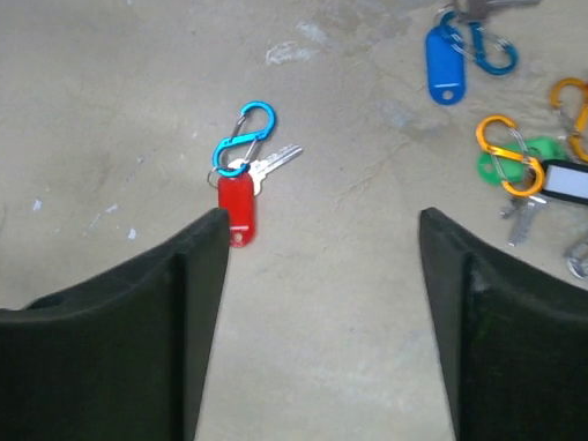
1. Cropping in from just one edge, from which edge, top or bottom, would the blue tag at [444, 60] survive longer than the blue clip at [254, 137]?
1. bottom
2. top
1.
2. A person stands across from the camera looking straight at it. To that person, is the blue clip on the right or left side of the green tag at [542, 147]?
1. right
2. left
1.
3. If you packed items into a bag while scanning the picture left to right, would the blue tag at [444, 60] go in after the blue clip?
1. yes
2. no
1.
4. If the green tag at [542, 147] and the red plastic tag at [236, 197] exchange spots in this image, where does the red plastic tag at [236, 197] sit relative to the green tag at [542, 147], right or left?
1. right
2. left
1.
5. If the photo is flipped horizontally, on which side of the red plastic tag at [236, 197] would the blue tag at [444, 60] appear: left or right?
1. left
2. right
1.
